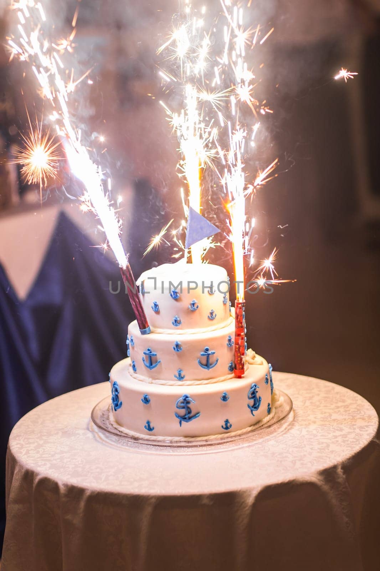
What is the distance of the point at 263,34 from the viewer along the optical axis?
283 centimetres

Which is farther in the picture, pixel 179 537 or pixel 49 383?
pixel 49 383

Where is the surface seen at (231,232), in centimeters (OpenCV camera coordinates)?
(23, -30, 291)

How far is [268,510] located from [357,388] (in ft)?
5.35

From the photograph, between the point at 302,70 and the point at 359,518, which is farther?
the point at 302,70

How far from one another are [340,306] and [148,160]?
1357 millimetres

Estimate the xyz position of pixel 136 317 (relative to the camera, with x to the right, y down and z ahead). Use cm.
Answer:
(-22, 13, 211)

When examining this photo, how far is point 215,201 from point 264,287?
57 cm

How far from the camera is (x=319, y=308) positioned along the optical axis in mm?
2971

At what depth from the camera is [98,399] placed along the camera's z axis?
2.51 meters

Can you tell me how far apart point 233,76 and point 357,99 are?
0.69 metres

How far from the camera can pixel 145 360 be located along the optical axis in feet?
6.82

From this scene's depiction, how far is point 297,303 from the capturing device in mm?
2998

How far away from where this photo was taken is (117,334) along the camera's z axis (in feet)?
9.80

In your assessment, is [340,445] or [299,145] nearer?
[340,445]

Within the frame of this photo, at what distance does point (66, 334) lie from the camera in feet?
9.58

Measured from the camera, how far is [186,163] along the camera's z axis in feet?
9.49

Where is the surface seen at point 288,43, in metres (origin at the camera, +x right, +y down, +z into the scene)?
(0.53, -1.30, 2.81)

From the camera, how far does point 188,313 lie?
2.09 m

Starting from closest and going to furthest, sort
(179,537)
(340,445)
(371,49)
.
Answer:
(179,537)
(340,445)
(371,49)

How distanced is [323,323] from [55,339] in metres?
1.52

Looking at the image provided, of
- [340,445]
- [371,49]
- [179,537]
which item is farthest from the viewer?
[371,49]

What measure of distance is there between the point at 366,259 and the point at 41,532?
6.97 ft
